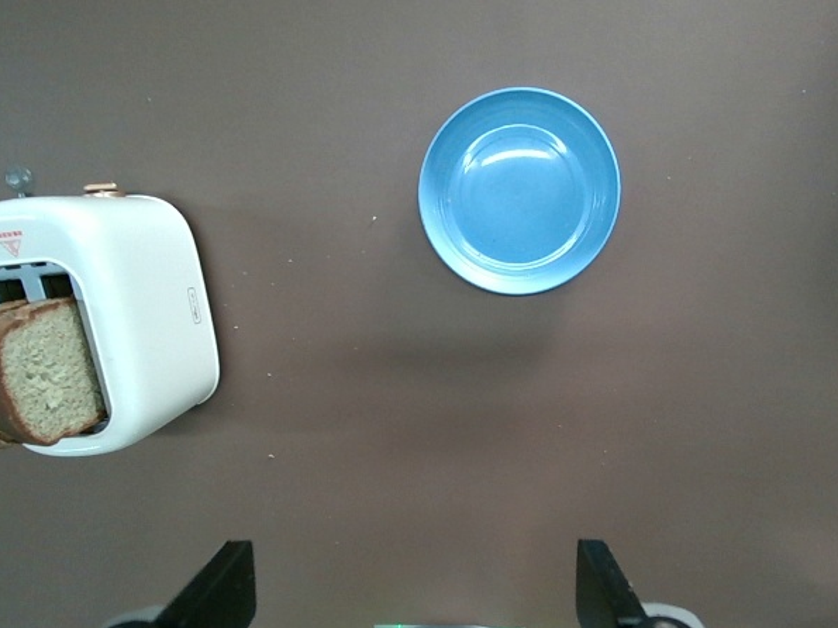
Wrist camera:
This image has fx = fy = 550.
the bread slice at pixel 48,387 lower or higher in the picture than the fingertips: higher
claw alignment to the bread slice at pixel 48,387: left: 30.9 cm, then up: 0.4 cm
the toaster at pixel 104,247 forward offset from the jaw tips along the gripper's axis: 29.5 cm
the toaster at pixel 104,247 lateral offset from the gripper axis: left: 27.8 cm
